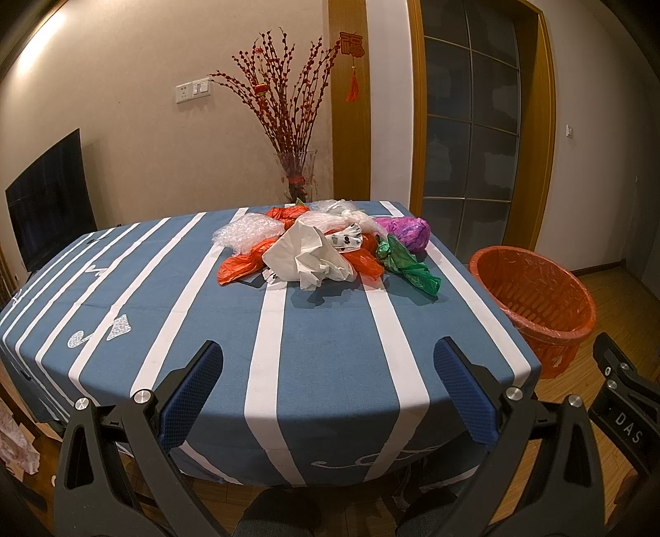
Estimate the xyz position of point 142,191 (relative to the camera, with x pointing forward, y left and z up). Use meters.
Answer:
(0.971, 0.932, 0.385)

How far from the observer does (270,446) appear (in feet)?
0.651

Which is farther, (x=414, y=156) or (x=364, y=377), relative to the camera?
(x=414, y=156)

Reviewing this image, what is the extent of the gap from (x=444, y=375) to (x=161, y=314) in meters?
0.337

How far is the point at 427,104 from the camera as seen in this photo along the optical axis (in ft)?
3.779

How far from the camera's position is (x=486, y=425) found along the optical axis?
0.189ft

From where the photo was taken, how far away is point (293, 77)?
81.6cm

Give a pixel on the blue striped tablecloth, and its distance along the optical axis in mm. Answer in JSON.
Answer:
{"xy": [326, 338], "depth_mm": 261}

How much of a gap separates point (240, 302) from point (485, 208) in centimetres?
176.0

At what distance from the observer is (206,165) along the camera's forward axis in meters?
0.968

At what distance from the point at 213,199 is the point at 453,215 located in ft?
4.713

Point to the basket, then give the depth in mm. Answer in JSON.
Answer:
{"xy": [536, 297], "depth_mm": 441}

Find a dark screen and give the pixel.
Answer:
(49, 198)

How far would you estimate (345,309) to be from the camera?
0.989 feet

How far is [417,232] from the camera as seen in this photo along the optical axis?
0.366 metres

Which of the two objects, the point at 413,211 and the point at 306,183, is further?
the point at 413,211

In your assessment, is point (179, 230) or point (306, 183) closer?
point (179, 230)

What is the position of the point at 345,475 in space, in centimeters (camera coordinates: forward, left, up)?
(25.8, -2.2, -27.8)

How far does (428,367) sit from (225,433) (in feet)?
0.672

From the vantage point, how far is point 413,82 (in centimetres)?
84.6
